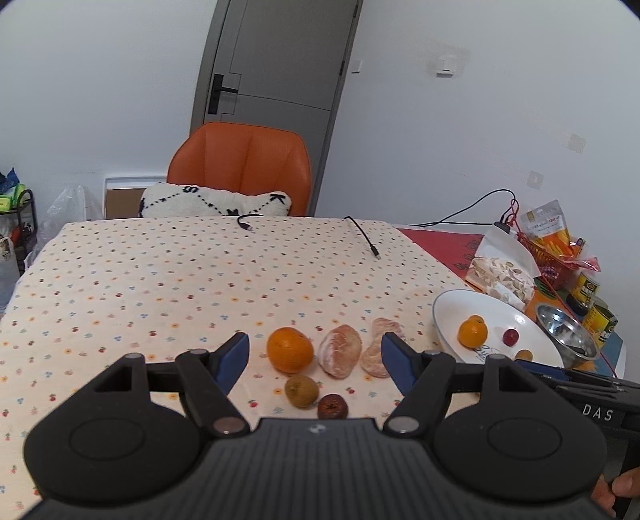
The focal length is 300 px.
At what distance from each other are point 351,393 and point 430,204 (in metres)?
1.085

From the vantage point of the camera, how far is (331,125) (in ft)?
5.826

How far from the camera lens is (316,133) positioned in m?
1.765

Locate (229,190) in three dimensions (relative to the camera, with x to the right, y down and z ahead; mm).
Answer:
(-292, -257, 947)

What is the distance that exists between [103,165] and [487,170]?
6.056 ft

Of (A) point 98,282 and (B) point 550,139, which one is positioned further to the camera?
(B) point 550,139

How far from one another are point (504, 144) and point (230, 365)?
1095 millimetres

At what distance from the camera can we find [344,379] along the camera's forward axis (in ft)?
0.866

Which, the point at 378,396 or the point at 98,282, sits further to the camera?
the point at 98,282

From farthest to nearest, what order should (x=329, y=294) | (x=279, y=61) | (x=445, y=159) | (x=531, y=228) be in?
1. (x=279, y=61)
2. (x=445, y=159)
3. (x=531, y=228)
4. (x=329, y=294)

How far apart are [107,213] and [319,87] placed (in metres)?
1.451

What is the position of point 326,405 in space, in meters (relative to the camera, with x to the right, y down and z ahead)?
(0.007, 0.107, 0.214)

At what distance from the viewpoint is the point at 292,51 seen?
141.0cm

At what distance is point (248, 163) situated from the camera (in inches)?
36.98

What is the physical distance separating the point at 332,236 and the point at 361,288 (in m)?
0.179

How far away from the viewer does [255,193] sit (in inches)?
37.64

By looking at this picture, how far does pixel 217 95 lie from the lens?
1380 mm

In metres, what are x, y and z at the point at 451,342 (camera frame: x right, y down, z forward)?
(0.165, 0.092, 0.330)

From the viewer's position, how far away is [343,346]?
0.279m

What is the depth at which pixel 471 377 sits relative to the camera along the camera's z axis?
0.088m

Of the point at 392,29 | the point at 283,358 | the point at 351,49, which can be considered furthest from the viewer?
the point at 351,49

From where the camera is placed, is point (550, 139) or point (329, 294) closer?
point (329, 294)

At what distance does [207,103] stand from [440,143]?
121.6 cm
